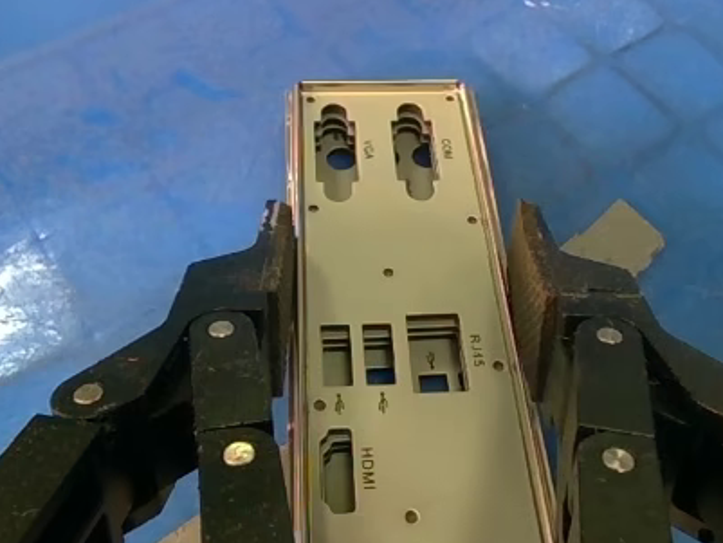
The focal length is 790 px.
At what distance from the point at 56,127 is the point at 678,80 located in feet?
0.598

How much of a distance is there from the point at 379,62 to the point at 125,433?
156 millimetres

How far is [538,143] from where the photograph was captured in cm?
21.7

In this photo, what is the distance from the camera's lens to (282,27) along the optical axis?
24.4 centimetres

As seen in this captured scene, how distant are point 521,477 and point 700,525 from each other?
0.111ft

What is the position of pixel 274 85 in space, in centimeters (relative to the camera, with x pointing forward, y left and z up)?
(23.1, 2.6, 5.5)

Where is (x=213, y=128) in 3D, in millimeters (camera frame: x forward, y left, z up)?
(221, 42, 41)

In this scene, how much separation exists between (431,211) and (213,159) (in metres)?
0.071

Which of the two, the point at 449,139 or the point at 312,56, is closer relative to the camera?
the point at 449,139

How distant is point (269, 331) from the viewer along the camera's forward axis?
13.4 centimetres

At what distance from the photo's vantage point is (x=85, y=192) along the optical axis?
0.209m

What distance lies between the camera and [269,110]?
225 millimetres

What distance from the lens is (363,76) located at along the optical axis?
0.761ft

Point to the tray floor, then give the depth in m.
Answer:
(123,141), 0.219 m

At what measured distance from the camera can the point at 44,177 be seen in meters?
0.213

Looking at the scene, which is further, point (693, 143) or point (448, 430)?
point (693, 143)

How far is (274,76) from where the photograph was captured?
0.233m

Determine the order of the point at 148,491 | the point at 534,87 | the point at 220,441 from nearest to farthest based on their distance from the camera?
the point at 220,441, the point at 148,491, the point at 534,87
